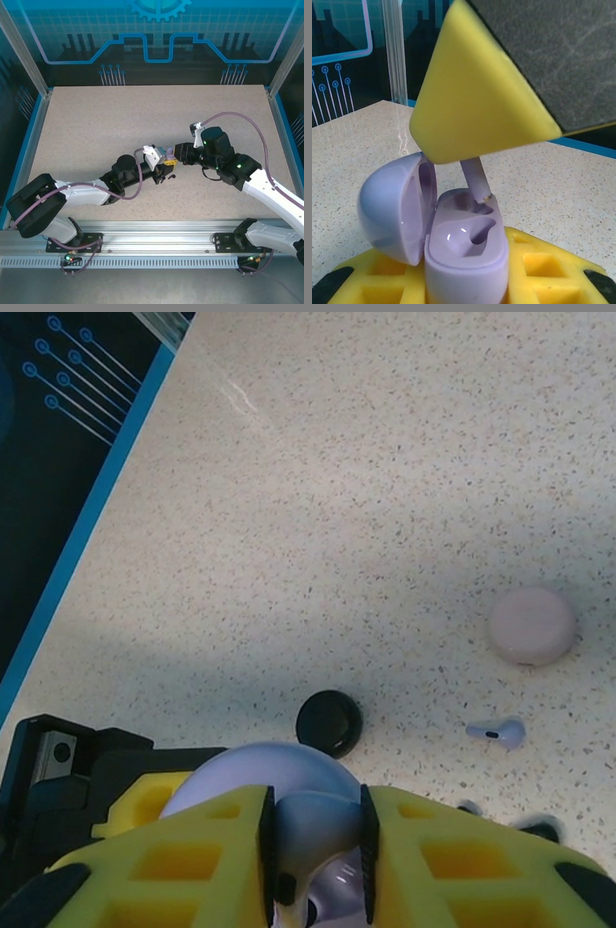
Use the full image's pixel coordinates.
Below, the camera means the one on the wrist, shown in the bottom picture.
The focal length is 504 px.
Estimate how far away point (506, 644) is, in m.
0.297
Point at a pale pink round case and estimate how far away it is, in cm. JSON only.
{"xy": [531, 624], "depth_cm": 29.1}
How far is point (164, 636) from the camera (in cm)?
50.5
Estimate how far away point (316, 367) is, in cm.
52.8
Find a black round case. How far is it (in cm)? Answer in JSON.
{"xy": [329, 723], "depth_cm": 34.3}
